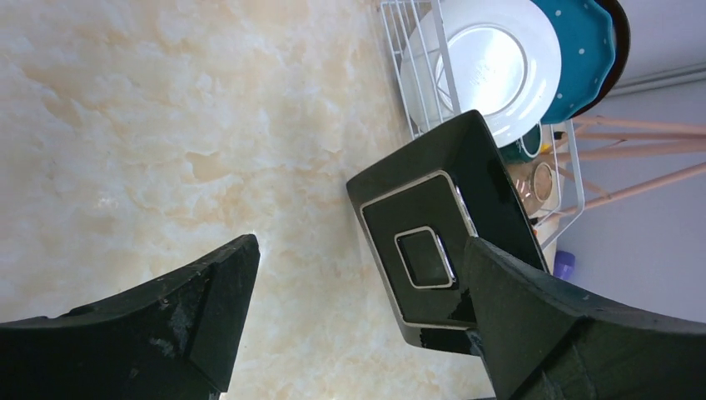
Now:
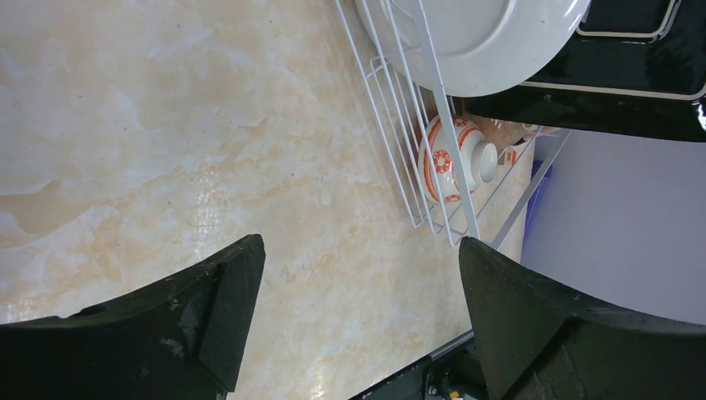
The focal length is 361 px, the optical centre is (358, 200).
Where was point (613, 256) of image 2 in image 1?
hidden
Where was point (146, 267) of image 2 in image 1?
[249, 225]
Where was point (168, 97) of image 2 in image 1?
[288, 121]
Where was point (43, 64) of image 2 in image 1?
[232, 88]
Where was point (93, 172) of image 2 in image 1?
[238, 153]
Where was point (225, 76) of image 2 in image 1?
[322, 117]
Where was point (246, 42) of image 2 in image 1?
[339, 100]
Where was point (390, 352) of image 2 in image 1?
[408, 382]
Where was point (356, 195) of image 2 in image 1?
hidden
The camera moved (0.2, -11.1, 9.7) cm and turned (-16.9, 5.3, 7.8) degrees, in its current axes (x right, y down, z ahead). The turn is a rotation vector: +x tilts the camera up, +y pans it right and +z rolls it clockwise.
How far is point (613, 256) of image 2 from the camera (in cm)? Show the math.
Same point in image 1: hidden, so can't triangulate
Estimated depth ≈ 70.8 cm
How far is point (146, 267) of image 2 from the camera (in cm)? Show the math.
Same point in image 1: (249, 225)
Lens distortion: small
Without the rotation = (249, 225) rotated by (16.9, -5.3, -7.8) degrees = (206, 134)
Parallax in y = 134 − 267 = -133 px
Pixels from centre = 134 − 200 = -66 px
Depth = (focal length × move down − pixels from centre × move ahead) / parallax = (361 × (-11.1) − (-66) × 9.7) / (-133) = (-4007.1 − (-640.2)) / (-133) = -3366.9 / (-133) = 25.3 cm
